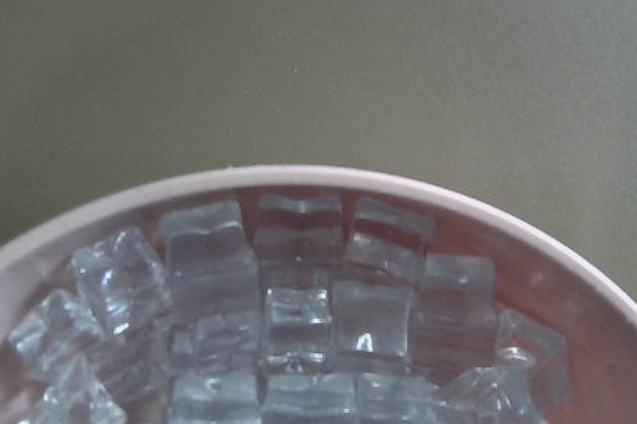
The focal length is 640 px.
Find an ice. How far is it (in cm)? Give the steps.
Position in the image: (61, 327)
Edges: (23, 360), (88, 307)
Size in the image = √((88 − 23)² + (360 − 307)²) = 84 px
Physical size ≈ 2.2 cm
Distance from the camera = focal length × physical size ÷ size in the image = 640 × 2.2 ÷ 84 = 16.8 cm
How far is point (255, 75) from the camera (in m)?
0.21
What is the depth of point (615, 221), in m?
0.23
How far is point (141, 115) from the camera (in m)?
0.21
